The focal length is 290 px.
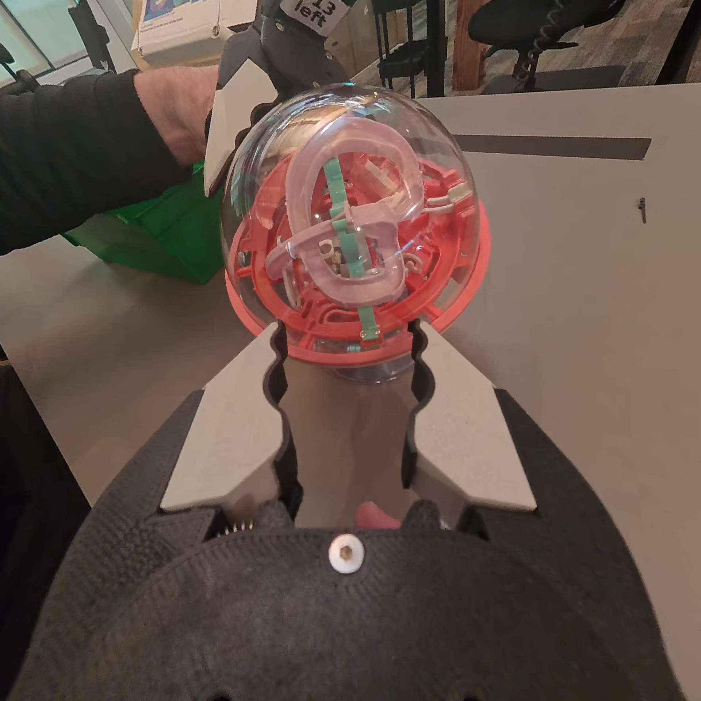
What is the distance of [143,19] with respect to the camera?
0.46 meters

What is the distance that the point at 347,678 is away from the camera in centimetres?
3.8

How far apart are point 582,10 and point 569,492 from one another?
198.2 cm

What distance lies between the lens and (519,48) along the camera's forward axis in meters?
1.30

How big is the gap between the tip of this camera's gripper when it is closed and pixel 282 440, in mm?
89

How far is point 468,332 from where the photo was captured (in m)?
0.24

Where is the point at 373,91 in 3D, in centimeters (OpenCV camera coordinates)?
(1.1, -12.4, 14.1)

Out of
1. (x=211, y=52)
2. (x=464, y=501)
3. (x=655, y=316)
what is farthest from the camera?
(x=211, y=52)

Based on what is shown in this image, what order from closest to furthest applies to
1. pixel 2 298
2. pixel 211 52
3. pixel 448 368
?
pixel 448 368 → pixel 211 52 → pixel 2 298

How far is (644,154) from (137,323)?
604 millimetres

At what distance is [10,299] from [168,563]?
0.69 meters

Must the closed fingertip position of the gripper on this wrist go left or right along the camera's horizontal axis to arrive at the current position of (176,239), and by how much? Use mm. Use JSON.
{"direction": "left", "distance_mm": 192}

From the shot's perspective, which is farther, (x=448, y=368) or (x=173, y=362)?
(x=173, y=362)

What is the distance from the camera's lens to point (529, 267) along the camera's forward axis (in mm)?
266

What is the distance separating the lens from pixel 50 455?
0.911ft

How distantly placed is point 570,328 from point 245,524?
0.25 metres

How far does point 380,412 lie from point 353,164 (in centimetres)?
15.9

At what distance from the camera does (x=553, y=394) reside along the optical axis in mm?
199

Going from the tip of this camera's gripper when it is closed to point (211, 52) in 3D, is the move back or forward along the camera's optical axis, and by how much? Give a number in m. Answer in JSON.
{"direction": "forward", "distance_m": 0.244}

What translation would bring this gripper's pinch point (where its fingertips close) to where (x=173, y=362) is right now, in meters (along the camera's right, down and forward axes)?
(-0.184, 0.028, 0.153)

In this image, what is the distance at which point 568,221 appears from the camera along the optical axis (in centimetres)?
28.7

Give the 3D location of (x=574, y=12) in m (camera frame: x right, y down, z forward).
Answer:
(0.870, -1.311, 1.142)

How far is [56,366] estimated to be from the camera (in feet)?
1.14

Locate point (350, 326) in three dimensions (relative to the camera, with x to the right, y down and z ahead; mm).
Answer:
(0, -12, 142)

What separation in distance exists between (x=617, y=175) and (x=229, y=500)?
1.469ft

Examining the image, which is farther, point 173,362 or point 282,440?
point 173,362

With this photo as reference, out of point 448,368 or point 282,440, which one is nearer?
point 282,440
